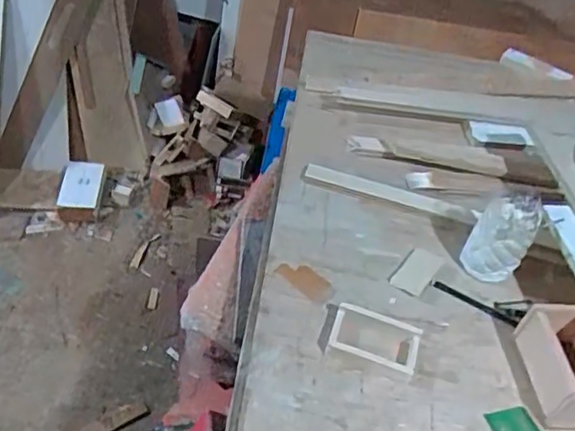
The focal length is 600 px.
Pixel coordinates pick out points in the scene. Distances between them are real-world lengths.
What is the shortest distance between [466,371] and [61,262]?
125.3 cm

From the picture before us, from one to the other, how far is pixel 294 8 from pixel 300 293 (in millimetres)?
1254

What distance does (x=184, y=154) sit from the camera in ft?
6.158

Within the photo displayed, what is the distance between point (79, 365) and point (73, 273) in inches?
11.48

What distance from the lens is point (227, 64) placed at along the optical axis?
190.9 centimetres

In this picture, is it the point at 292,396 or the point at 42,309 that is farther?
the point at 42,309

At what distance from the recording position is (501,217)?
0.708 metres

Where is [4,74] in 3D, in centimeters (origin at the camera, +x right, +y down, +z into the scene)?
(-85.9, -42.9, 176.0)

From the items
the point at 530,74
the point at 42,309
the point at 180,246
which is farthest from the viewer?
the point at 180,246

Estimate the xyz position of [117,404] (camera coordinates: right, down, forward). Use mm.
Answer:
(-385, 430, 1337)

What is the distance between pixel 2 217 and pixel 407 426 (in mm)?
1499

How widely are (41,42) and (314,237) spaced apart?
134.7 cm

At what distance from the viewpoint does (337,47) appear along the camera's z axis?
1118 mm

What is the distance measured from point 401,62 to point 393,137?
0.235 m

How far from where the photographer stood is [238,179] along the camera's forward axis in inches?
71.22

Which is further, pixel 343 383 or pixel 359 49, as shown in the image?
pixel 359 49

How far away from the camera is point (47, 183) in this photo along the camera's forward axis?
1898mm

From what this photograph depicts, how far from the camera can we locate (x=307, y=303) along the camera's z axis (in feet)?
2.217

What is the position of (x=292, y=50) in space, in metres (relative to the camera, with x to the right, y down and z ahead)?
(0.014, -0.468, 1.690)

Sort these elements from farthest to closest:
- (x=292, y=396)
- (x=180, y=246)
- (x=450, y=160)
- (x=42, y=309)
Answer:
(x=180, y=246), (x=42, y=309), (x=450, y=160), (x=292, y=396)

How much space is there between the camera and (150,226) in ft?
5.622

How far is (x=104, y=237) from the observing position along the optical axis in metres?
1.680

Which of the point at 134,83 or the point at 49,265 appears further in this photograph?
the point at 134,83
